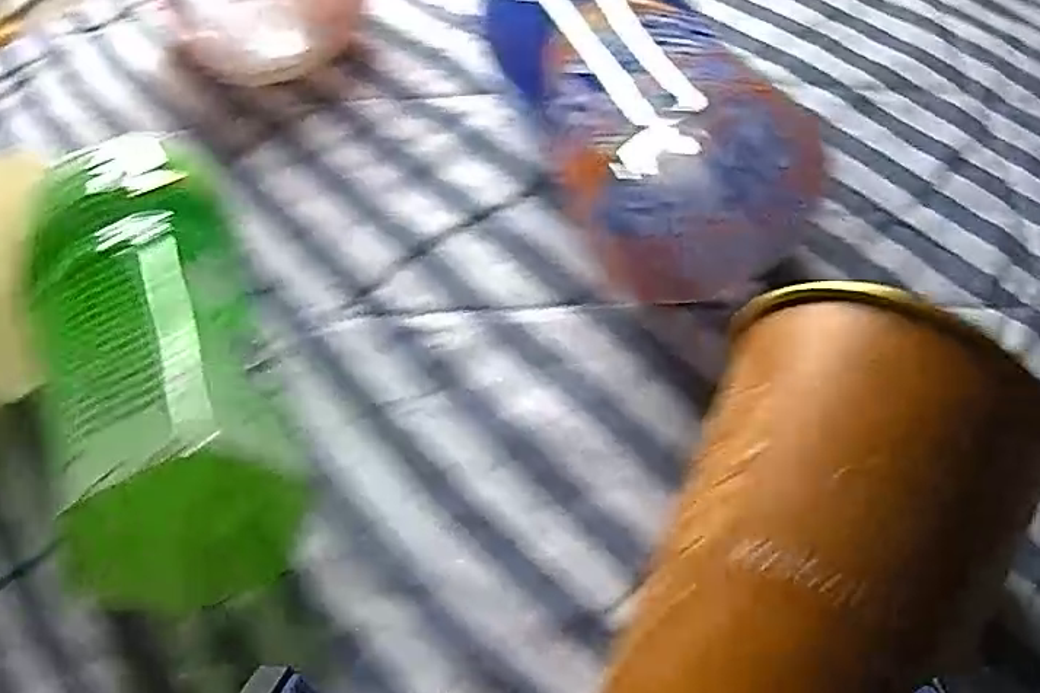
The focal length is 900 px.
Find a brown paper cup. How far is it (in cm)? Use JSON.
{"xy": [880, 456], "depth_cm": 14.2}
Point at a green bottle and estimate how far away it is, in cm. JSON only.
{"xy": [184, 475], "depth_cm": 16.4}
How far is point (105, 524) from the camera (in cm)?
16.2
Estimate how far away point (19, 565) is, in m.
0.211
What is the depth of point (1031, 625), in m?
0.189
